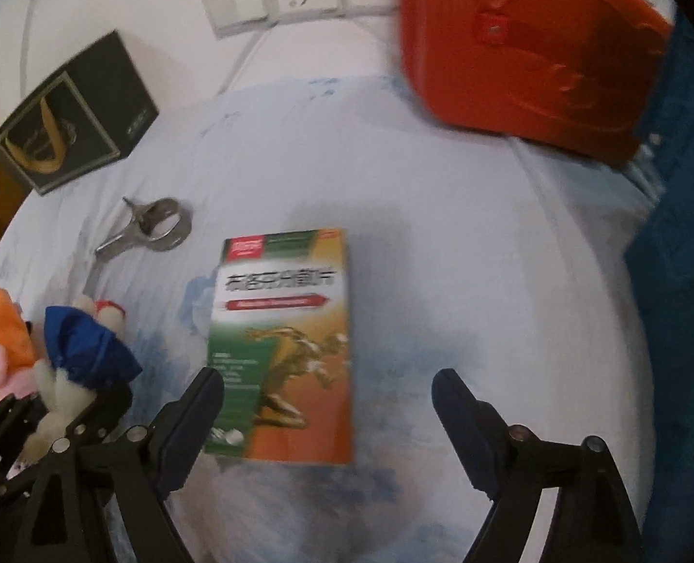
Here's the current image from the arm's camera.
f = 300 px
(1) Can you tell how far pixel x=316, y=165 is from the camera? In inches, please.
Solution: 9.5 in.
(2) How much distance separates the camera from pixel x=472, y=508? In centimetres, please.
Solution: 12.2 cm.
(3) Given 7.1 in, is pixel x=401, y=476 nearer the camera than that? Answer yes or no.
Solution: Yes.
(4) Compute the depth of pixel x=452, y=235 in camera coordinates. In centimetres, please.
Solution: 20.1 cm.
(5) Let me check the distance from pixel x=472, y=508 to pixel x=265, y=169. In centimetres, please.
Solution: 29.7 cm.
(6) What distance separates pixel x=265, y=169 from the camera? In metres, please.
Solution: 0.245 m.
